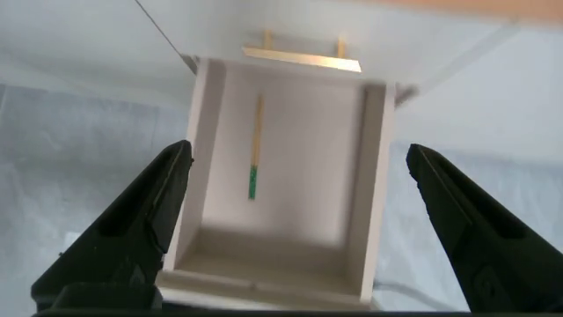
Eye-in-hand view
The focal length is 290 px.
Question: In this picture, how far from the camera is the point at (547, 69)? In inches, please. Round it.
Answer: 12 in.

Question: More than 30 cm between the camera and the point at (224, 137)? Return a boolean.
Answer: True

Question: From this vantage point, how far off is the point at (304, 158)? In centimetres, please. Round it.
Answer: 63 cm.

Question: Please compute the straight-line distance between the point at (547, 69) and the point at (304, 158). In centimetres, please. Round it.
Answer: 41 cm.

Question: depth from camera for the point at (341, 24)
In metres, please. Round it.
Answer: 0.28 m.

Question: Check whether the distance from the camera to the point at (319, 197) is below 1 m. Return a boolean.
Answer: True

